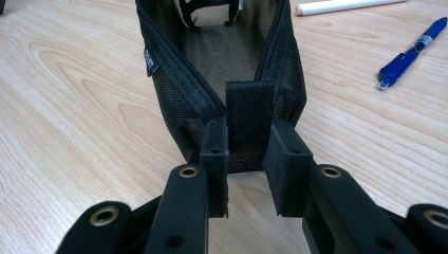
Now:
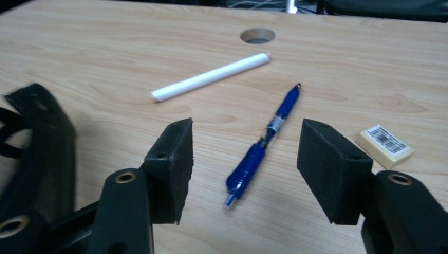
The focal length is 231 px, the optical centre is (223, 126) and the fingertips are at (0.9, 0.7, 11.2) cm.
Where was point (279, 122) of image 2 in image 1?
[428, 40]
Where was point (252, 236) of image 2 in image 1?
[404, 110]
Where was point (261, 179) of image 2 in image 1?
[409, 78]
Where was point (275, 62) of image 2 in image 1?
[413, 2]
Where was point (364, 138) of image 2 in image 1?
out of view
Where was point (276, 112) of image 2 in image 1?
[424, 33]
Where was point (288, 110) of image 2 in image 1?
[436, 34]
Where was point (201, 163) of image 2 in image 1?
[349, 60]
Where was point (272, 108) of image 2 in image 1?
[413, 34]
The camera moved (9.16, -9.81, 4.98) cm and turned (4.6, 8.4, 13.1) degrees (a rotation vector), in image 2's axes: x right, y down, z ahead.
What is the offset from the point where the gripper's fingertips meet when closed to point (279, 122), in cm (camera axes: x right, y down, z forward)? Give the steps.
Match in image 1: (428, 40)
Lens distortion: small
With the camera's turn undone = (428, 40) rotated by (-4.6, -8.4, -13.1) degrees = (351, 33)
Shift in y = 33 − 122 = -89 px
Pixels from centre = 33 − 126 = -93 px
Depth = (focal length × move down − pixels from centre × move ahead) ÷ shift = (231 × (-9.81) − (-93) × 4.98) ÷ (-89) = (-2266.11 − (-463.14)) ÷ (-89) = -1802.97 ÷ (-89) = 20.3 cm
Right of the camera = (x − centre x) × depth ÷ focal length = (279 − 223) × 20.3 ÷ 231 = 4.9 cm
Down from the camera = (y − centre y) × depth ÷ focal length = (122 − 126) × 20.3 ÷ 231 = -0.4 cm
Offset = (right, down, depth) − fingertips = (4.9, -0.4, 20.3) − (0.9, 0.7, 11.2) = (4.0, -1.1, 9.1) cm
Between the fingers? no
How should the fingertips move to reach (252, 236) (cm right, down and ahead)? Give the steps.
Match in image 1: (404, 110)
Lens distortion: small
With the camera's turn undone = (404, 110) rotated by (-4.6, -8.4, -13.1) degrees = (348, 96)
Shift in y = 96 − 236 = -140 px
Pixels from centre = 96 − 126 = -30 px
Depth = (focal length × move down − pixels from centre × move ahead) ÷ shift = (231 × (-9.81) − (-30) × 4.98) ÷ (-140) = (-2266.11 − (-149.4)) ÷ (-140) = -2116.71 ÷ (-140) = 15.1 cm
Right of the camera = (x − centre x) × depth ÷ focal length = (252 − 223) × 15.1 ÷ 231 = 1.9 cm
Down from the camera = (y − centre y) × depth ÷ focal length = (236 − 126) × 15.1 ÷ 231 = 7.2 cm
Offset = (right, down, depth) − fingertips = (1.9, 7.2, 15.1) − (0.9, 0.7, 11.2) = (1.0, 6.5, 3.9) cm
Between the fingers? no
